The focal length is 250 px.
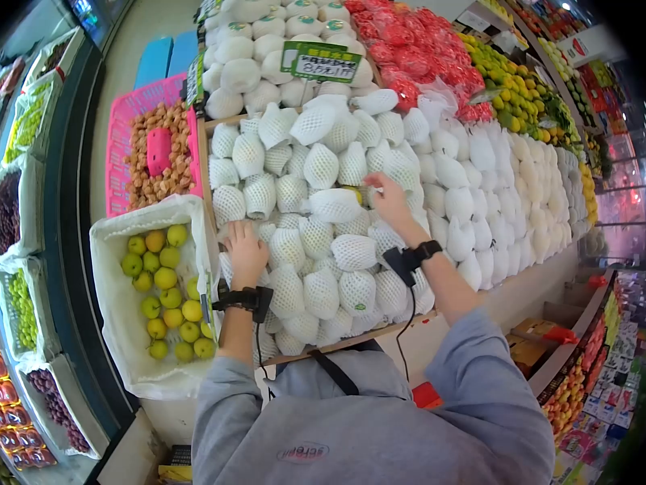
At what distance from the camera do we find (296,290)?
0.497 metres

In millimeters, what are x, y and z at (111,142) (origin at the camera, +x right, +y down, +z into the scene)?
(-568, -291, 452)

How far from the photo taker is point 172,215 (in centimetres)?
47.8

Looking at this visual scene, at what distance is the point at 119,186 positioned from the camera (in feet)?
1.687

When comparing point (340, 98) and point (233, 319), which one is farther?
point (340, 98)

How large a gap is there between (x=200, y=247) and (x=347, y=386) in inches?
15.59

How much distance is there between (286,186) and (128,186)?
0.468 m

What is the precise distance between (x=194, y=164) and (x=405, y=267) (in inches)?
20.29

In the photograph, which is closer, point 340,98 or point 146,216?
point 146,216

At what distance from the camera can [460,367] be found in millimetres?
276

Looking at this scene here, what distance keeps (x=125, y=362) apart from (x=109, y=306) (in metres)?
0.144

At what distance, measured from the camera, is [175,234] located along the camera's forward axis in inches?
23.08

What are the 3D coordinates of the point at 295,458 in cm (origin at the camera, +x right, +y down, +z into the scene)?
(-2.6, 23.0, 18.9)

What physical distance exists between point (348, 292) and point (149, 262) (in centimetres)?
54.1

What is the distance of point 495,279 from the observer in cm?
68.8

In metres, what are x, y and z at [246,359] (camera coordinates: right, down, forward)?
(-0.122, 0.187, 0.353)

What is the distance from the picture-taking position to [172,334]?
618mm

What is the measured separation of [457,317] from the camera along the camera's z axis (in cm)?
34.6

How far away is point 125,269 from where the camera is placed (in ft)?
1.666

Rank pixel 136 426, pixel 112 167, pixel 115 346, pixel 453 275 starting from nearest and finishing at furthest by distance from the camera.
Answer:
pixel 453 275 < pixel 115 346 < pixel 112 167 < pixel 136 426

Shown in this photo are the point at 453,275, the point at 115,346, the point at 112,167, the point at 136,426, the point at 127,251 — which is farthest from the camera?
the point at 136,426

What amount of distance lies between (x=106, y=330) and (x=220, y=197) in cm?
42.9

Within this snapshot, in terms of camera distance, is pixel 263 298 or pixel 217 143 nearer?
pixel 263 298
